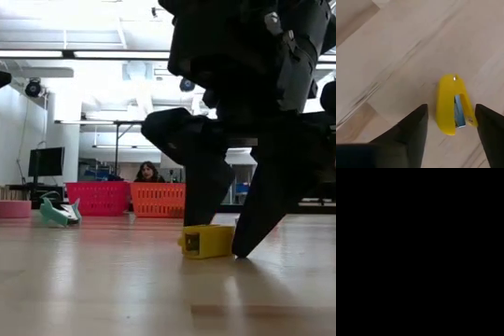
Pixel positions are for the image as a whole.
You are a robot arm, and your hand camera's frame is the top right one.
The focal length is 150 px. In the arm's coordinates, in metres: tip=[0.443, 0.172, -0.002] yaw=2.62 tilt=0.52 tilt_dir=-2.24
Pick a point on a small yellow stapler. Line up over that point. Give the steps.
Small yellow stapler: at (449, 109)
Where the gripper would land: (453, 109)
Gap right in the picture ≈ -0.006 m
Gap up in the picture ≈ 0.000 m
Picture right, in the arm's axes = (cos(yaw), sin(yaw)) = (cos(2.62), sin(2.62)) = (-0.867, 0.498)
Picture up, in the arm's axes = (-sin(yaw), cos(yaw)) = (-0.498, -0.867)
Move = gap right × picture right + gap up × picture up = -0.006 × (-0.867, 0.498) + 0.000 × (-0.498, -0.867) = (0.005, -0.003) m
New position = tip + move = (0.443, 0.172) + (0.005, -0.003) = (0.448, 0.169) m
Length of the move = √(0.005² + (-0.003)²) = 0.006 m
Lined up to begin with (within 0.02 m)? 0.006 < 0.02, so yes
